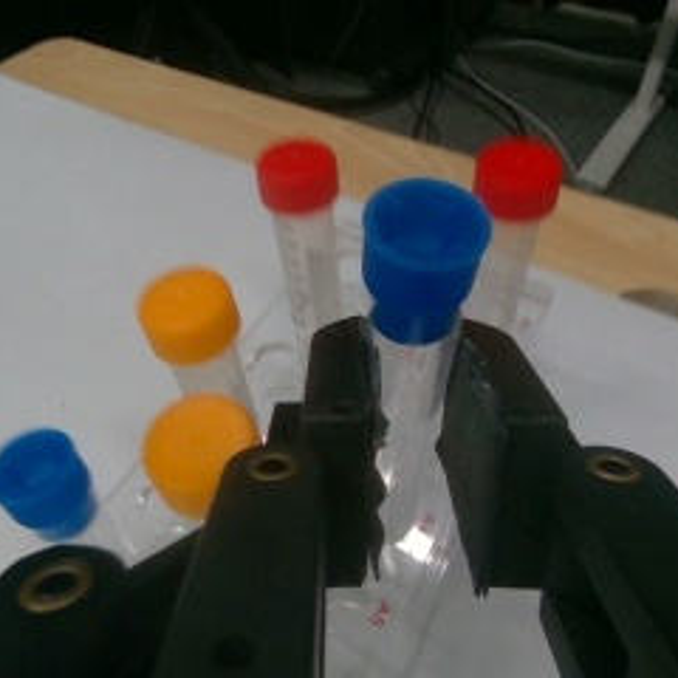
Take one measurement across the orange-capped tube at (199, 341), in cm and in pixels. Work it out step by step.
Real size ≈ 1.8 cm
Endpoints: (152, 349), (236, 336)
Apparent size = √((236 − 152)² + (349 − 336)²) = 85 px
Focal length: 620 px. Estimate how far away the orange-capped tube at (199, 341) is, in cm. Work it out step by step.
Distance = focal length × real size ÷ apparent size = 620 × 1.8 ÷ 85 = 13.1 cm
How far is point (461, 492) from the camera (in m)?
0.088
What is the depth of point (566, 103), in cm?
157.1
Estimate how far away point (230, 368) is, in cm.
14.2
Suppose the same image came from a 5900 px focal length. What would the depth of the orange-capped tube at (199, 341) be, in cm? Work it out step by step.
Distance = focal length × real size ÷ apparent size = 5900 × 1.8 ÷ 85 = 124.9 cm
